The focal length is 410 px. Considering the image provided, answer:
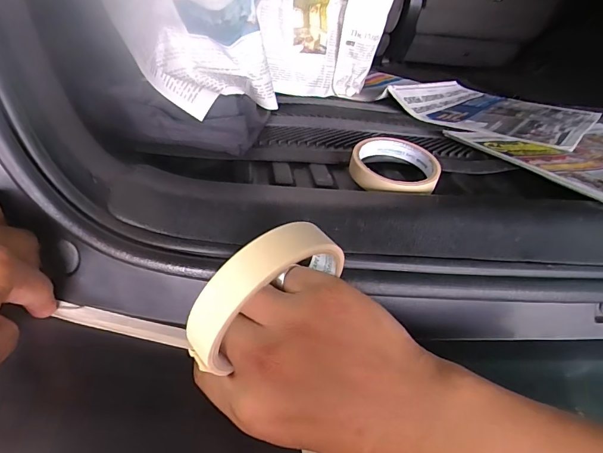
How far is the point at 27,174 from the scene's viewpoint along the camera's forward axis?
0.824 ft

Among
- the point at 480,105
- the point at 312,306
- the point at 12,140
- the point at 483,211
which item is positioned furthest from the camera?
the point at 480,105

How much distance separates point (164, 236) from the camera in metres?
0.275

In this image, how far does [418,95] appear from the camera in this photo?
2.293 feet

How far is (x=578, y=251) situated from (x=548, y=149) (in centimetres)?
26.7

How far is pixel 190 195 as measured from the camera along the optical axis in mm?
294

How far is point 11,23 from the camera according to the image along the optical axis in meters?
0.269

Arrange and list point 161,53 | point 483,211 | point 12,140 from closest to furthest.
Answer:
point 12,140 < point 483,211 < point 161,53

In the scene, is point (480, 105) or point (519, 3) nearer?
point (480, 105)

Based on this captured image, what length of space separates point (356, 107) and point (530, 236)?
0.405 m

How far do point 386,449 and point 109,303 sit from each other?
0.212 m

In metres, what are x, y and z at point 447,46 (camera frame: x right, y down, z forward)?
(0.553, -0.680, 1.539)

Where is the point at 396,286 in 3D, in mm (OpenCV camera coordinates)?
(65, 41, 279)

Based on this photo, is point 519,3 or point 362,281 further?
point 519,3

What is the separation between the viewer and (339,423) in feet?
0.658

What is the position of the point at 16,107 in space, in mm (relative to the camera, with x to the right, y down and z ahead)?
(-181, -76, 259)

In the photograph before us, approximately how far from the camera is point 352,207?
0.308 m

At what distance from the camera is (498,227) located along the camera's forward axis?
31.4 centimetres

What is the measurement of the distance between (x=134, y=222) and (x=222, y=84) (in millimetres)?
236

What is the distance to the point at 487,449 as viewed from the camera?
192 mm

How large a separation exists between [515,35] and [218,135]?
59.20 inches

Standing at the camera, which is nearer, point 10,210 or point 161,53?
point 10,210

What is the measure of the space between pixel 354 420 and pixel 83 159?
25.3 centimetres
